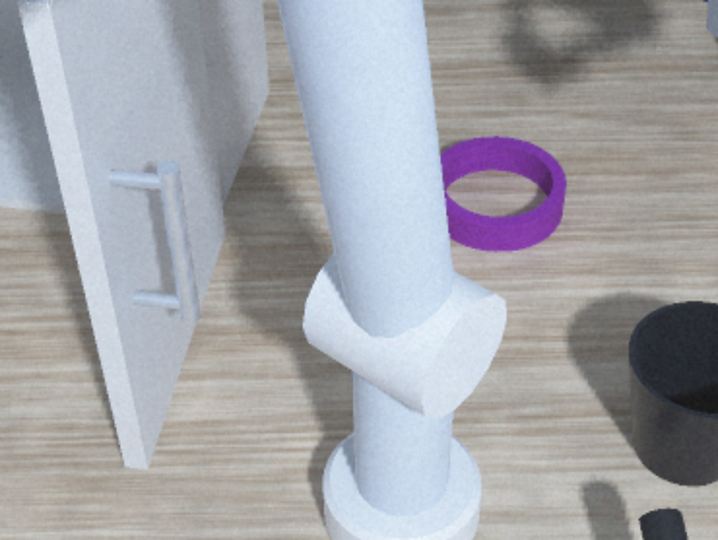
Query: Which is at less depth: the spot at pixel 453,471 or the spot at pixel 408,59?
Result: Of the spot at pixel 453,471 and the spot at pixel 408,59, the camera is closer to the spot at pixel 408,59.
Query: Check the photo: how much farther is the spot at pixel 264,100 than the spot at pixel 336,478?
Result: Relative to the camera, the spot at pixel 264,100 is deeper than the spot at pixel 336,478 by 29.5 cm.
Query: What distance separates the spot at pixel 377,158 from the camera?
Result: The spot at pixel 377,158 is at a depth of 50.5 cm.
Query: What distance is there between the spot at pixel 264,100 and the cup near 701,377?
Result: The spot at pixel 264,100 and the cup near 701,377 sit about 41.1 cm from each other.
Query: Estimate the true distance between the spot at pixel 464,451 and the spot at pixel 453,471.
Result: The estimated distance from the spot at pixel 453,471 to the spot at pixel 464,451 is 1.5 cm.
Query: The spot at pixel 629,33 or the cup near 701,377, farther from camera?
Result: Comparing how far the spot at pixel 629,33 and the cup near 701,377 are from the camera, the farther is the spot at pixel 629,33.
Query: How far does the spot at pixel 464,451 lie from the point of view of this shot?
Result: From where the picture was taken, the spot at pixel 464,451 is about 73.6 cm away.
